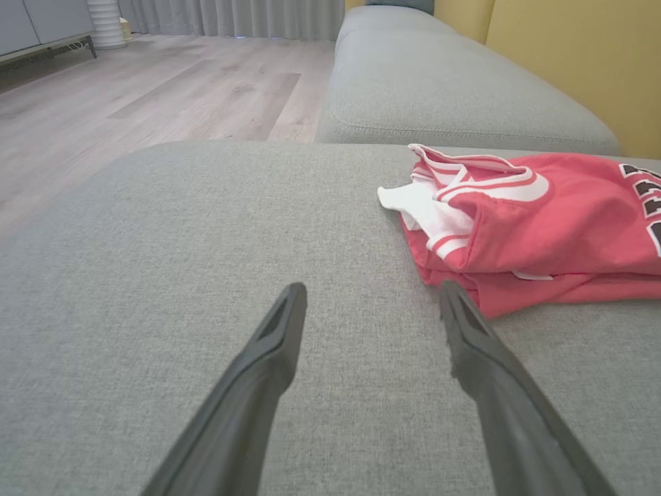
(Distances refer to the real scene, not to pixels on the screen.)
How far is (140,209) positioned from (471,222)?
10.42 inches

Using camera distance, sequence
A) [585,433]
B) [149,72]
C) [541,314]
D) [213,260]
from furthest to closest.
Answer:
[149,72] → [213,260] → [541,314] → [585,433]

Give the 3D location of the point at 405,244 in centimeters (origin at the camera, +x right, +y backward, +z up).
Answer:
(5.3, -23.8, 0.3)

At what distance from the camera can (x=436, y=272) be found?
19.4 cm

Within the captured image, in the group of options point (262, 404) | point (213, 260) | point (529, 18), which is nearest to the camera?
point (262, 404)

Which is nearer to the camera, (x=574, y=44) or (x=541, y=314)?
(x=541, y=314)

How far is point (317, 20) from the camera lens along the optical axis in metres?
3.198

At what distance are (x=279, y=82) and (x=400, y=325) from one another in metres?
2.154

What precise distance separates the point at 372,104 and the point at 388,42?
0.541 metres

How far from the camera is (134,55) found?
256.0 centimetres

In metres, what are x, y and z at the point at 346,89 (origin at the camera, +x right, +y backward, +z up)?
(0.033, -0.681, 0.315)

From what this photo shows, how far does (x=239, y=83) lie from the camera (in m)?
2.027

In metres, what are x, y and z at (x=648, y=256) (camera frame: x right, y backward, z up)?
(0.181, -0.169, -0.004)

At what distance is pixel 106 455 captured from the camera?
14.9cm

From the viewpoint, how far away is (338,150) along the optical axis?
38.7 centimetres

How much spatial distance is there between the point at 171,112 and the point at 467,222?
1.735m

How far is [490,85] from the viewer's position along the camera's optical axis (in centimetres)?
64.4

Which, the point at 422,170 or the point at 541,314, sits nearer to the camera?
the point at 541,314

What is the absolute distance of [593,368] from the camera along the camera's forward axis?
158mm

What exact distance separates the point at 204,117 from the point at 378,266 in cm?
156.8

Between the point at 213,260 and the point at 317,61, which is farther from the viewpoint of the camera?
the point at 317,61

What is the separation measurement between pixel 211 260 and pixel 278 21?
3680mm

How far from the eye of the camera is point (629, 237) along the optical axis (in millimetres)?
179
